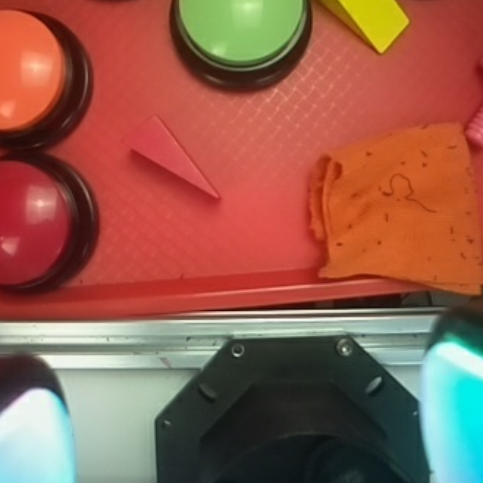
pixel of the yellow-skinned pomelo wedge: not in the image
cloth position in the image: (401, 207)
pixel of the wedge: (175, 157)
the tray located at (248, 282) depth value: 291 millimeters
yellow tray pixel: not found
